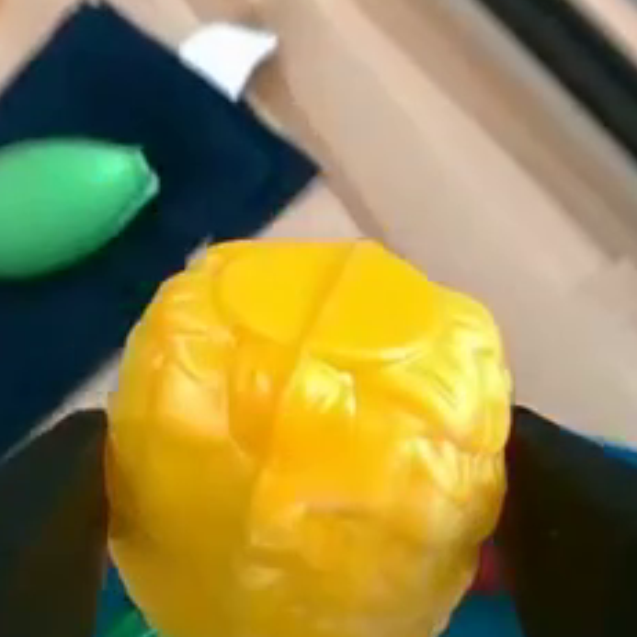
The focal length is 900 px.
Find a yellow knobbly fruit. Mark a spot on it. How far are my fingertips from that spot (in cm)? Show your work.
Where the fingertips would meet: at (310, 446), depth ≈ 10.9 cm
Yellow knobbly fruit: at (307, 406), depth ≈ 8.5 cm
Ahead = object depth − fingertip depth = 8.5 − 10.9 = -2.4 cm
Right of the fingertips ≈ -0.3 cm
Down from the fingertips ≈ -0.8 cm
Distance = √(ahead² + right² + down²) = √((-2.4)² + (-0.3)² + (-0.8)²) = 2.5 cm
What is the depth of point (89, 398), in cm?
35.0
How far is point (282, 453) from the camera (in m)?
0.085
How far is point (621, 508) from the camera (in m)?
0.077
